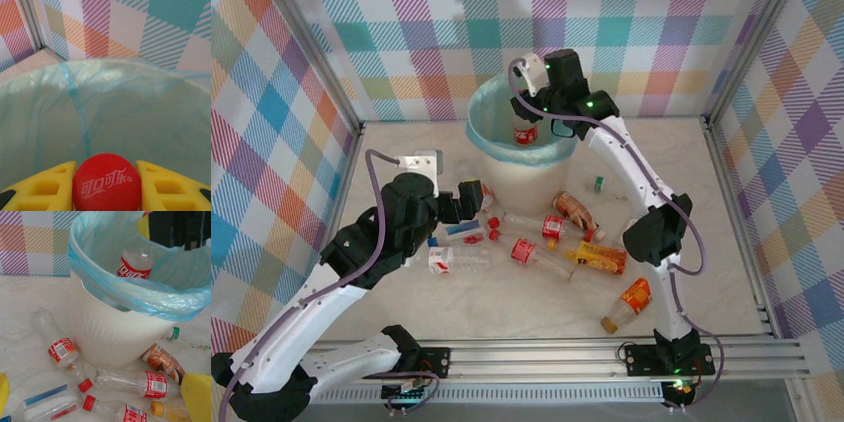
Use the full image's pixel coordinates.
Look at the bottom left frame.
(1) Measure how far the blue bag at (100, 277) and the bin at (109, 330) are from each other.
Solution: 11.3 cm
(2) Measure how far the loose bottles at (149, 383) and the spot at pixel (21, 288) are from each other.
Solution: 47.9 cm
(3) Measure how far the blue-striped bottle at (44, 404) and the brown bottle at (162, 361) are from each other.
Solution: 29.5 cm
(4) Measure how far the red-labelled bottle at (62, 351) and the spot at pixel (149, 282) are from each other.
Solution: 26.2 cm
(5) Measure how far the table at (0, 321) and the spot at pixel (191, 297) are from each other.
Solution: 47.1 cm
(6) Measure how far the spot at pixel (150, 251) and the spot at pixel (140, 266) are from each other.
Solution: 15.3 cm
